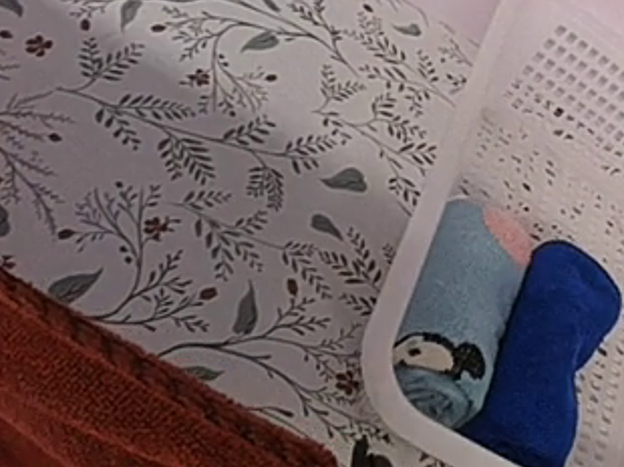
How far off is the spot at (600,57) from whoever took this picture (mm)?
It's roughly 466 mm from the lens.
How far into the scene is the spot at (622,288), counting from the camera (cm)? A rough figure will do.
About 49 cm from the camera.
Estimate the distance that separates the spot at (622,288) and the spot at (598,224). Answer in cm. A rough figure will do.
The distance is about 6 cm.
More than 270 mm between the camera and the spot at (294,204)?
Yes.
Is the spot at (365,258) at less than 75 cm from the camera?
Yes.
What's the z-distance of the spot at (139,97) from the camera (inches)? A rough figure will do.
The depth is 16 in.
